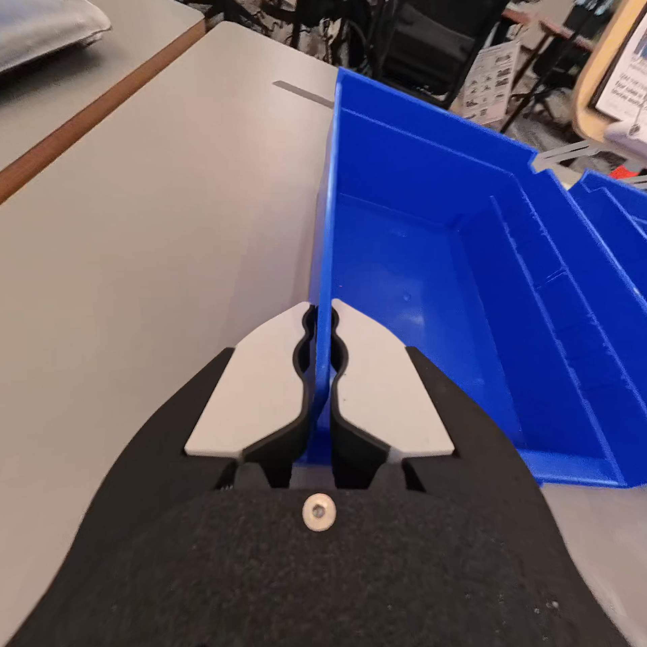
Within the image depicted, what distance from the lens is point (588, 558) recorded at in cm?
18.5

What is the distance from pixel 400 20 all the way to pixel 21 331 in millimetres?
1883

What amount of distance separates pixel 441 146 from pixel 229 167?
0.713 feet

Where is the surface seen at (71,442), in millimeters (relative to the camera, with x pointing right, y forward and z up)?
(-130, 140, -61)

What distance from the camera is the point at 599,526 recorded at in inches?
7.85

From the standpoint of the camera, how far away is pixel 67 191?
213 mm

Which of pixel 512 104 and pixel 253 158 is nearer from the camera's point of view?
pixel 253 158

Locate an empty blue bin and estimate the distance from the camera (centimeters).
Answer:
(437, 280), 28.5 centimeters

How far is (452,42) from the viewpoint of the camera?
1.330 m

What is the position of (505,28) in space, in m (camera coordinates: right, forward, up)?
(1.127, 1.676, 1.824)

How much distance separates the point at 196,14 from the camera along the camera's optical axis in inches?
18.36

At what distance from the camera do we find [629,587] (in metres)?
0.183

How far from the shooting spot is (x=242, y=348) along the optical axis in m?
0.094

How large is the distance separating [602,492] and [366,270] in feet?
0.861

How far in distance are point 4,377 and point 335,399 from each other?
0.616 ft

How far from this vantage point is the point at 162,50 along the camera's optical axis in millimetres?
376

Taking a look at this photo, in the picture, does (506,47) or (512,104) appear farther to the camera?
(512,104)

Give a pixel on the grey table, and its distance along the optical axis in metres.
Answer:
(157,245), 0.213 metres

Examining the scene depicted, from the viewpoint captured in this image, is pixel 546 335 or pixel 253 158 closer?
pixel 546 335
